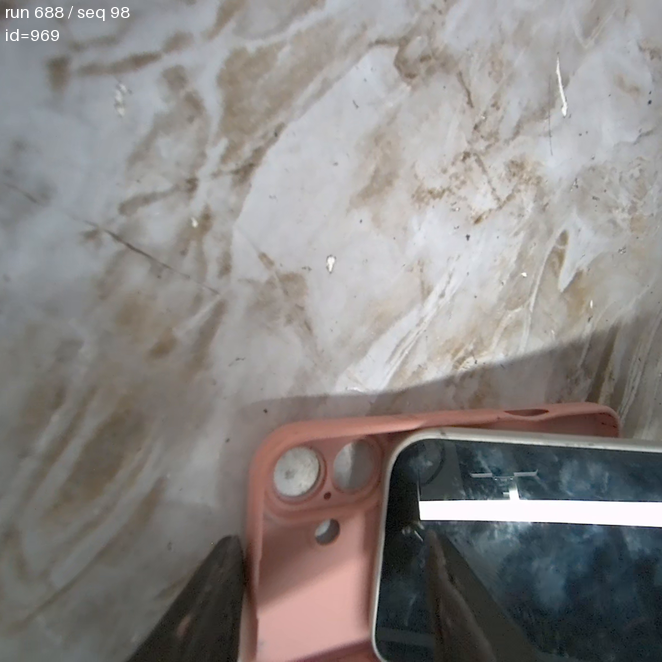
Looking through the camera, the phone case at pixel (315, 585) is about 4.1 inches away.
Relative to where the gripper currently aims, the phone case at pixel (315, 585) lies 0.2 inches left and 0.6 inches down.
